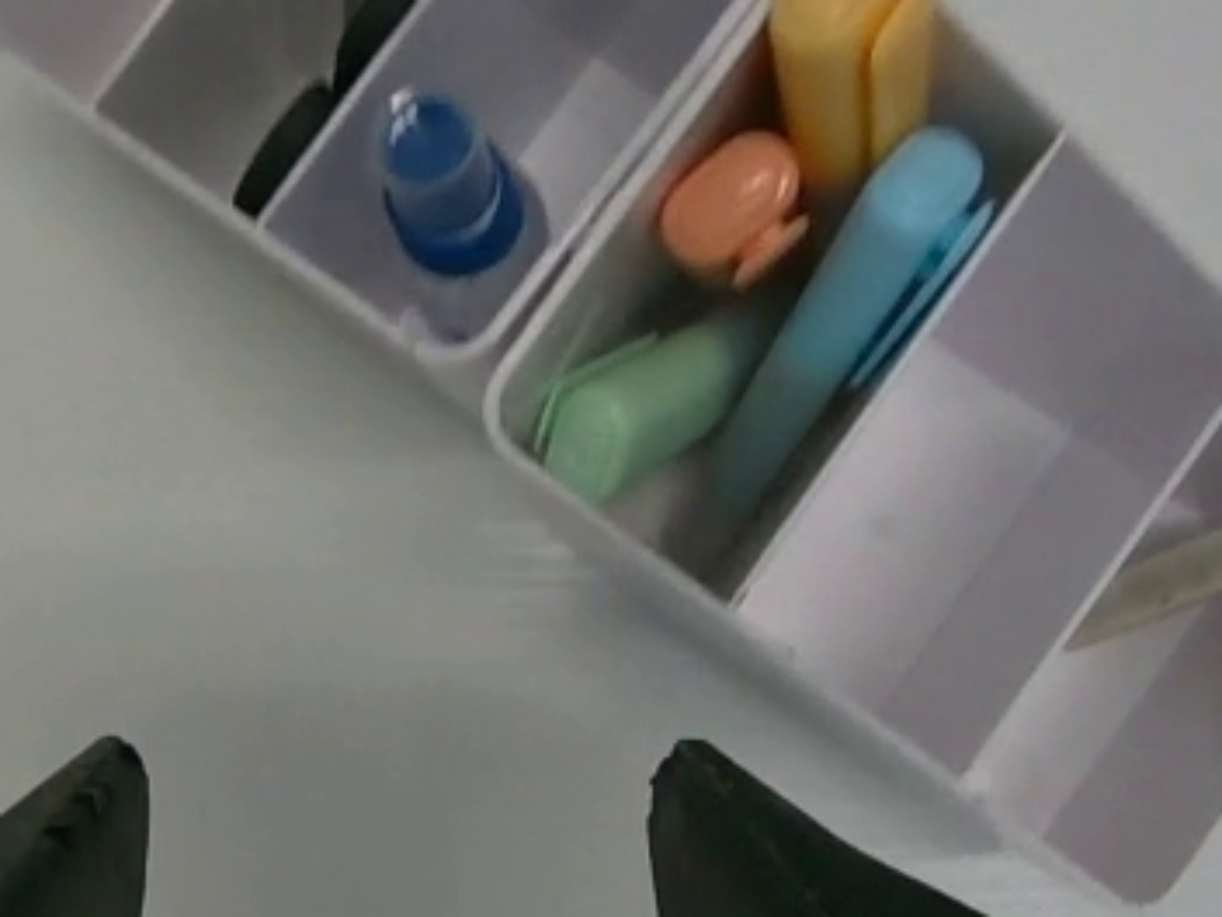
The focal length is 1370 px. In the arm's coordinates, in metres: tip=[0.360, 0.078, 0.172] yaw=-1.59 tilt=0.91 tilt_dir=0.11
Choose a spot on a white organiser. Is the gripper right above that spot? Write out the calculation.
White organiser: pixel (1088, 408)
Going straight down, the gripper lands at: (526, 699)
Offset right in the picture: about 0.123 m
Offset up in the picture: about 0.063 m
Picture right, in the arm's axes = (cos(yaw), sin(yaw)) = (cos(-1.59), sin(-1.59)) = (-0.019, -1.000)
Picture up, in the arm's axes = (-sin(yaw), cos(yaw)) = (1.000, -0.019)
Move = offset right * picture right + offset up * picture up = 0.123 * (-0.019, -1.000) + 0.063 * (1.000, -0.019) = (0.061, -0.124) m
Goal = tip + move = (0.360, 0.078) + (0.061, -0.124) = (0.421, -0.046) m
Distance to move = sqrt(0.061^2 + (-0.124)^2) = 0.138 m
Lined up (within 0.02 m)? 0.138 >= 0.02, so no
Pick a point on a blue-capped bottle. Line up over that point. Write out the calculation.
Blue-capped bottle: pixel (463, 210)
Going straight down, the gripper lands at: (526, 699)
Offset right in the picture: about -0.001 m
Offset up in the picture: about 0.083 m
Picture right, in the arm's axes = (cos(yaw), sin(yaw)) = (cos(-1.59), sin(-1.59)) = (-0.019, -1.000)
Picture up, in the arm's axes = (-sin(yaw), cos(yaw)) = (1.000, -0.019)
Move = offset right * picture right + offset up * picture up = -0.001 * (-0.019, -1.000) + 0.083 * (1.000, -0.019) = (0.083, -0.001) m
Goal = tip + move = (0.360, 0.078) + (0.083, -0.001) = (0.443, 0.077) m
Distance to move = sqrt(0.083^2 + (-0.001)^2) = 0.083 m
Lined up before the move (within 0.02 m)? 0.083 >= 0.02, so no
